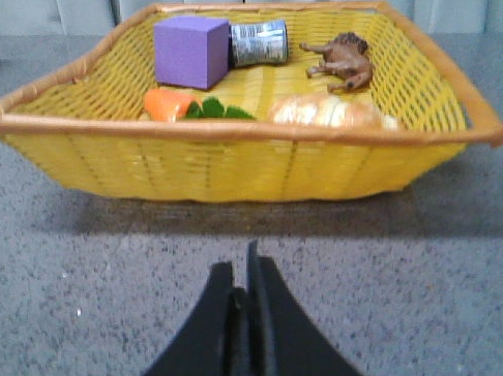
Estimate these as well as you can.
Which object has the greater depth, the yellow basket or the labelled can? Tell me briefly.
The labelled can, I'd say.

I need the width of the labelled can. Answer in a sentence.
It's about 4.4 centimetres across.

Looking at this photo, what's the depth of the carrot? Answer in a sentence.
It's about 37.7 centimetres away.

Work out how far the carrot at (166, 104) is from the labelled can at (257, 42). Answer in a sentence.
That's roughly 21.3 centimetres.

I'd like the real length of the labelled can, please. Tell me briefly.
Looks like 6.3 centimetres.

